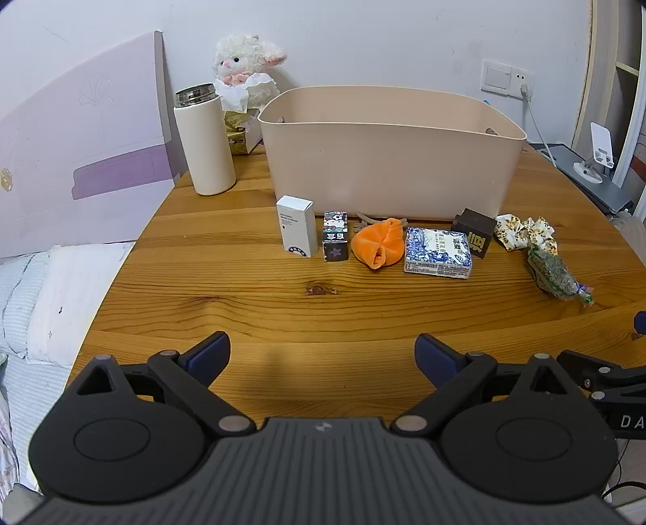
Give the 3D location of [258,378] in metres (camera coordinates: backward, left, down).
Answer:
(-0.211, 0.049, 0.087)

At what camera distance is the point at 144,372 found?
8.2 cm

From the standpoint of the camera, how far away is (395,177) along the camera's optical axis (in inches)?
11.42

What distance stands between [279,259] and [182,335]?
0.405 ft

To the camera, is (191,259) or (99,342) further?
(191,259)

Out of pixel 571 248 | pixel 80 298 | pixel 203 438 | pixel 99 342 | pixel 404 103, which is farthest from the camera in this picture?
pixel 80 298

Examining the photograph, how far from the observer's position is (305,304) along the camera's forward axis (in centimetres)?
26.2

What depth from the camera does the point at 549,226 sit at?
286 mm

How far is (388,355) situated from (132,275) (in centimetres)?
28.8

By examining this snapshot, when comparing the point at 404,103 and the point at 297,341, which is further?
the point at 404,103

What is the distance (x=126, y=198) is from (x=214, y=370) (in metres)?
0.788

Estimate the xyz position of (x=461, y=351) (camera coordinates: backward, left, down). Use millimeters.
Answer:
(-217, -111, 71)

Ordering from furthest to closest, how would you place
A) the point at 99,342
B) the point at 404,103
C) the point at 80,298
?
1. the point at 80,298
2. the point at 404,103
3. the point at 99,342

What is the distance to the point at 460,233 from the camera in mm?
289

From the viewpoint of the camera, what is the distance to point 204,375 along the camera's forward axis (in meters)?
0.104

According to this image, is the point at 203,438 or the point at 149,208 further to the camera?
the point at 149,208

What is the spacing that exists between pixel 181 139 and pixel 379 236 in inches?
11.48

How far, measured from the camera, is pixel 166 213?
0.390 metres

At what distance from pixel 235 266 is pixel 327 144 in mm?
153

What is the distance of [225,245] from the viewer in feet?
1.075

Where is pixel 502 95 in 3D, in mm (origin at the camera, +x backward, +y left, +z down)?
(-618, -486, -456)

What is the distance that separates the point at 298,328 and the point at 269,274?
0.071 m

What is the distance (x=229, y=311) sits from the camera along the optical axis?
10.20 inches
